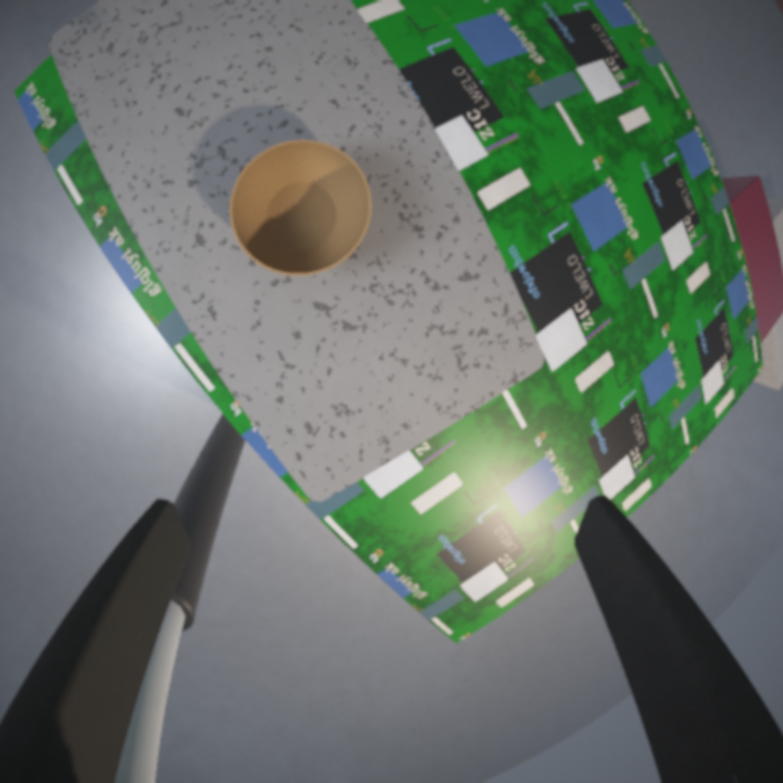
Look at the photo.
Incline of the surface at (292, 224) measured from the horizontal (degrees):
0
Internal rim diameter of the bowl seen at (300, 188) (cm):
10.8
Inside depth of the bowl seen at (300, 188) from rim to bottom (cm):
5.2
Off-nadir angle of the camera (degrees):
20
